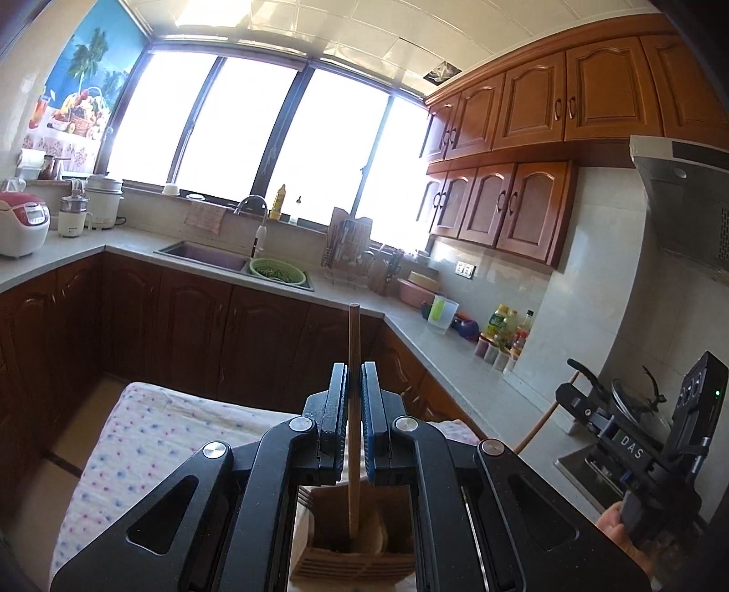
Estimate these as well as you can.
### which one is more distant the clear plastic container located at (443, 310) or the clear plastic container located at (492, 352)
The clear plastic container located at (443, 310).

